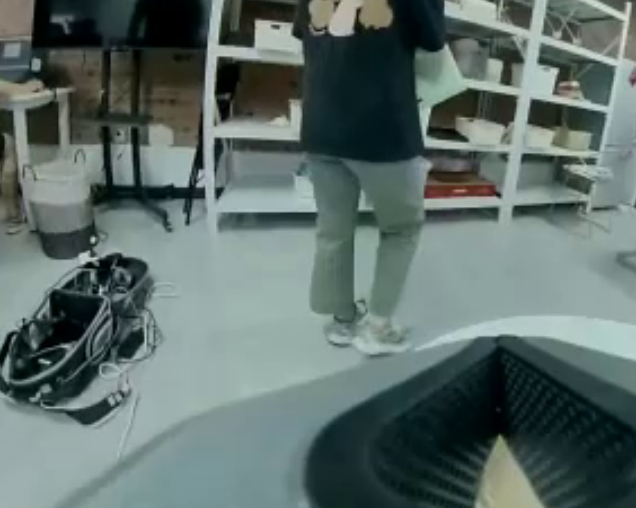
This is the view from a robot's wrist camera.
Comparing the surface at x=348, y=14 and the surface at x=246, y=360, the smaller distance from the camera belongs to the surface at x=348, y=14.
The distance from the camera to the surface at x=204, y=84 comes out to two hundred thirty-eight centimetres.
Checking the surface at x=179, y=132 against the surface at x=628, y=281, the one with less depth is the surface at x=628, y=281.
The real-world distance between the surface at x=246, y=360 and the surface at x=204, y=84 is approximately one hundred ninety centimetres.
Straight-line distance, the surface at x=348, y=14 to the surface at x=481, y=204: one hundred eighty-eight centimetres.
